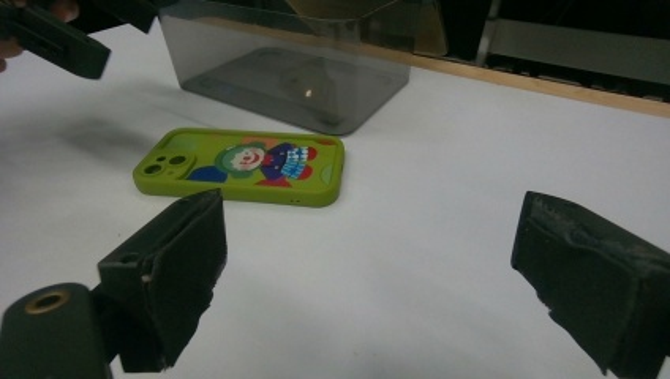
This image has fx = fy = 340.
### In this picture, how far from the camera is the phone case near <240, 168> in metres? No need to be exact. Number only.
0.26

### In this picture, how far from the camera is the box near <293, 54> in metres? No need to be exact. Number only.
0.28

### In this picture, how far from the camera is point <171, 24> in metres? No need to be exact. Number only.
0.34

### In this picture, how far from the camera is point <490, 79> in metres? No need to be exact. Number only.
0.40

